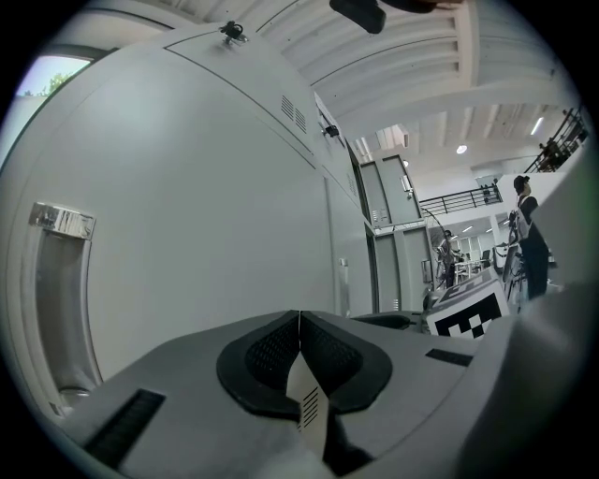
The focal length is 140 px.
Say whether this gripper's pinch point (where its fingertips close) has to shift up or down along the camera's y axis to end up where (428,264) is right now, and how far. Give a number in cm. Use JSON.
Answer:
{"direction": "down", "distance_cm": 5.1}

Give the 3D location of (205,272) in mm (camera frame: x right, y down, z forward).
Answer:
(-55, 19, 72)

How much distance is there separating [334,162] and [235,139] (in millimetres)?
291

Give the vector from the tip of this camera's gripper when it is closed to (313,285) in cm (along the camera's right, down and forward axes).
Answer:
(0.7, -0.1, 4.5)

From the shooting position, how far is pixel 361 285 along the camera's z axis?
1.074 feet

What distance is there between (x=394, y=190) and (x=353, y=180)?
1.159ft

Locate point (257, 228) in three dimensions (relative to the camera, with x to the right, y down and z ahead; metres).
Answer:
(-0.033, -0.009, 0.108)

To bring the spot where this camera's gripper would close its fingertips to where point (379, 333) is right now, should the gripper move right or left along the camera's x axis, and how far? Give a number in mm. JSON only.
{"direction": "right", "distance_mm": 35}

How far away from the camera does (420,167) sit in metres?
3.918

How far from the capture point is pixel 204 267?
7.2 cm

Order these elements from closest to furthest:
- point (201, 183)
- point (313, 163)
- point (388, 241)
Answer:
point (201, 183) < point (313, 163) < point (388, 241)

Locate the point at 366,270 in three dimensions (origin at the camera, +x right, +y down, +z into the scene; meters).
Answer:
(0.195, 0.091, 0.386)

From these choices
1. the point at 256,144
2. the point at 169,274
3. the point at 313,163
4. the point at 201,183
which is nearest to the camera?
the point at 169,274

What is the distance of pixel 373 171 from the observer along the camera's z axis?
2.368 ft

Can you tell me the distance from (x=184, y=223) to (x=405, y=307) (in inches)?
29.47

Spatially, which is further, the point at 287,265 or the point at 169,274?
the point at 287,265

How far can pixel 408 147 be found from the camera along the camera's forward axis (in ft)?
11.506

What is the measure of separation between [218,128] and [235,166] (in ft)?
0.124

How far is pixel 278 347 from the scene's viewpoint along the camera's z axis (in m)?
0.076

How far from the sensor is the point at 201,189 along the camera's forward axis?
3.03 inches

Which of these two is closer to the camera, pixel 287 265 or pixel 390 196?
pixel 287 265

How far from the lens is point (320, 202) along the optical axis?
21.0 centimetres

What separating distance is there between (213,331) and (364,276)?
14.80 inches

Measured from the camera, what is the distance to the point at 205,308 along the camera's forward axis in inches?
2.68

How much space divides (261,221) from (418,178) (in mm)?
6308

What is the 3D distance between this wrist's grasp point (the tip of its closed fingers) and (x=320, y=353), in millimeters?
40

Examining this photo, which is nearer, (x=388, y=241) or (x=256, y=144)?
(x=256, y=144)
